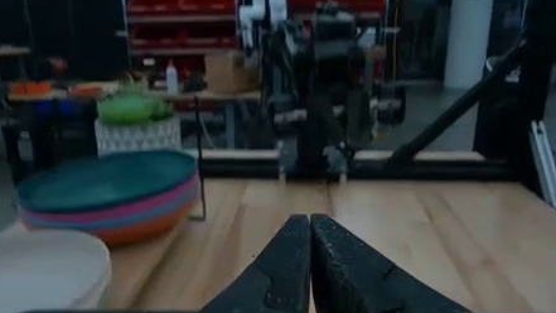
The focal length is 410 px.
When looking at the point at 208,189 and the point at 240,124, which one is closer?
the point at 208,189

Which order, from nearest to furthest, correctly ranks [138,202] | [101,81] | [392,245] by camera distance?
1. [138,202]
2. [392,245]
3. [101,81]

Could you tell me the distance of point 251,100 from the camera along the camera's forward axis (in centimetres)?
293.2

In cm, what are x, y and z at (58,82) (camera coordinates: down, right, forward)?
(-63.2, -188.4, 349.6)

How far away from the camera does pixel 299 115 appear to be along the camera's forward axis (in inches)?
22.25

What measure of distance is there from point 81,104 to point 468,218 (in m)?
3.076

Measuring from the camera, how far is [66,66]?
3512 mm

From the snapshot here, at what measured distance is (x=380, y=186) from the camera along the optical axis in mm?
729

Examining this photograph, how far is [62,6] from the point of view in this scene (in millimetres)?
4230

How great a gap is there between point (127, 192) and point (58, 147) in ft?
9.229

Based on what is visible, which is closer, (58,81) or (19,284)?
(19,284)

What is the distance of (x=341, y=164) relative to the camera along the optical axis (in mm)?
764

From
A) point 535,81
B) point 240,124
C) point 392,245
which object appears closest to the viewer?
point 392,245

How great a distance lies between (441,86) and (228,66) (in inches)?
120.91

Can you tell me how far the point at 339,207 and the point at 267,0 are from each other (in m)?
2.431

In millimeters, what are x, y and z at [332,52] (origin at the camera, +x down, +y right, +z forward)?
(-139, 73, 552)

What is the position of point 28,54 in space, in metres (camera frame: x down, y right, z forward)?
(-0.984, -2.426, 3.951)

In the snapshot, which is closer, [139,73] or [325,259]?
[325,259]

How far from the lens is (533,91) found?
0.696 m

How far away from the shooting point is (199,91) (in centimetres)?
307.4

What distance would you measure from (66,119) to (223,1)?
2109 mm

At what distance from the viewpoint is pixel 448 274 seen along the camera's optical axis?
0.451m

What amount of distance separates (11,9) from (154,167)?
15.373 feet
